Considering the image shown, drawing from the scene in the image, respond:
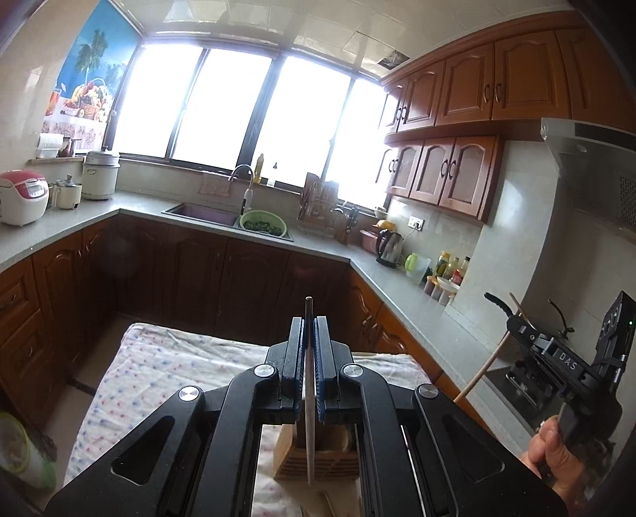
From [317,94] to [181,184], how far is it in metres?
1.338

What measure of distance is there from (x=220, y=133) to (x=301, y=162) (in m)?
0.726

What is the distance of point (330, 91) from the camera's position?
1.749 meters

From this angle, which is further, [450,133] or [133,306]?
[133,306]

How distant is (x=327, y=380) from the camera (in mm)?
77

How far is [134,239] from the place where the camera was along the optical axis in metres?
1.158

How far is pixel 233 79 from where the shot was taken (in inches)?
61.88

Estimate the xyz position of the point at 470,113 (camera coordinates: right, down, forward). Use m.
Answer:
(0.764, -0.684, 0.791)

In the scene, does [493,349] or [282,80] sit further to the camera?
[282,80]

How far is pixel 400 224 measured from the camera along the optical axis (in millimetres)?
1915

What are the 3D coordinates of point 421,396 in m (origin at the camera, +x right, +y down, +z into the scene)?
(0.037, 0.043, 0.064)

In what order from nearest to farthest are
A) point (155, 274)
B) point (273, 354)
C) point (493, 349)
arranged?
point (273, 354) < point (493, 349) < point (155, 274)

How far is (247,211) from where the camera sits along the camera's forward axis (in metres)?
1.573

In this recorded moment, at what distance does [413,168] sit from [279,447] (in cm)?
158.5

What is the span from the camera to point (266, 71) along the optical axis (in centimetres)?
159.2

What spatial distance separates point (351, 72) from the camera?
1655 millimetres

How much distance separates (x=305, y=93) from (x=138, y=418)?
87.88 inches

